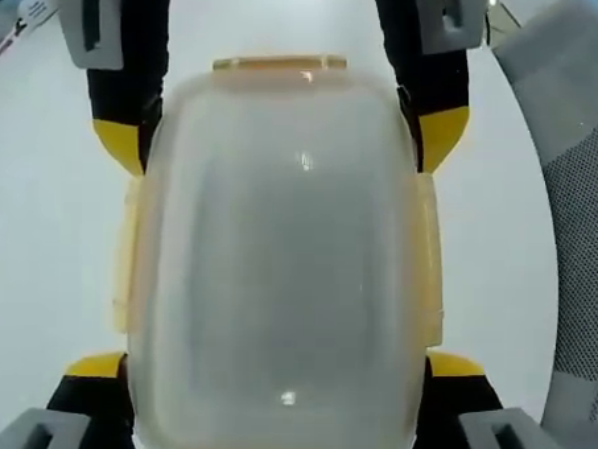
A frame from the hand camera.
Q1. Is the spot at (500, 123) set back farther from the camera than the spot at (164, 15)?
A1. yes

Q2. Is the spot at (519, 174) set back farther from the camera than the spot at (243, 13)?
A2. no

Q3. In this photo, does the spot at (438, 198) lie less than 10 in from the point the shot was taken from?
A3. yes

Q4. Quick one: depth of the spot at (486, 186) (inches)? Number only.
A4. 7

Q5. Measure how far the spot at (500, 123) and the spot at (164, 15) are from each other. Answer in inches. Number only.
A5. 10

Q6. Straight-line distance, the spot at (486, 186) to the spot at (243, 13) (inches)? Number only.
A6. 11

